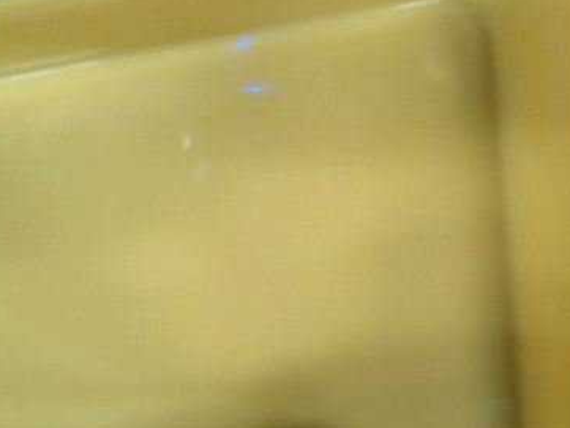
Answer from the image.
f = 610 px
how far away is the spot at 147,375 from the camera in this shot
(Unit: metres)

0.172

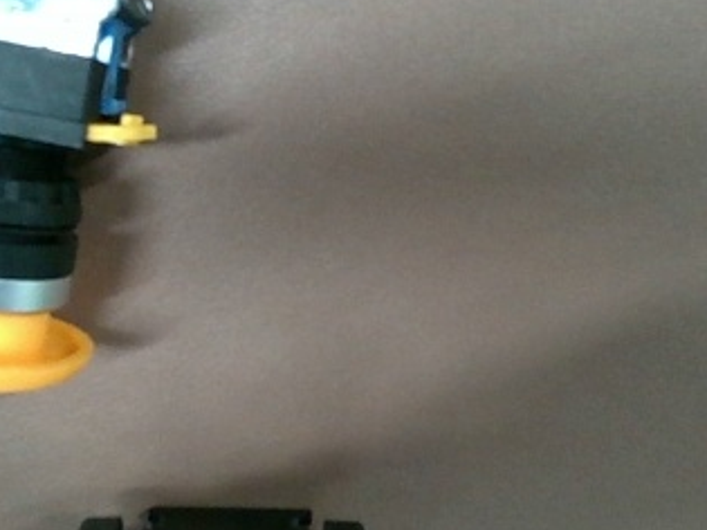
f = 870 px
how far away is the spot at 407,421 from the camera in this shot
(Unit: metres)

0.167

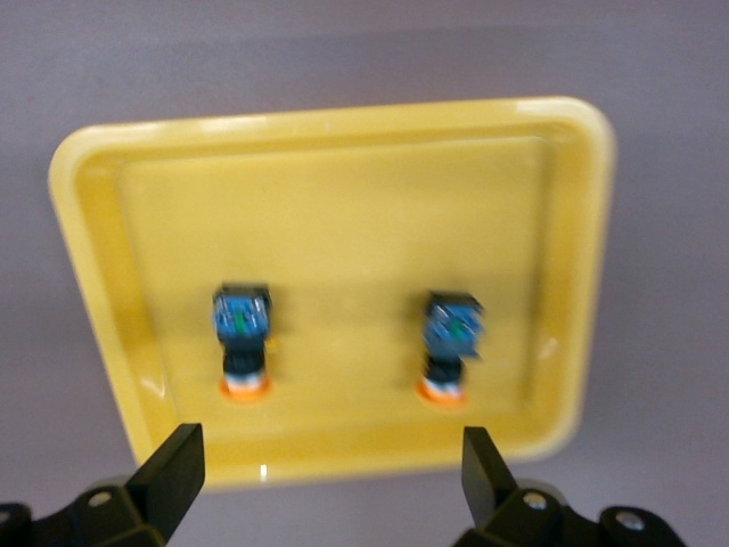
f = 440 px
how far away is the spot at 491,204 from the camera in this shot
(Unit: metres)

0.301

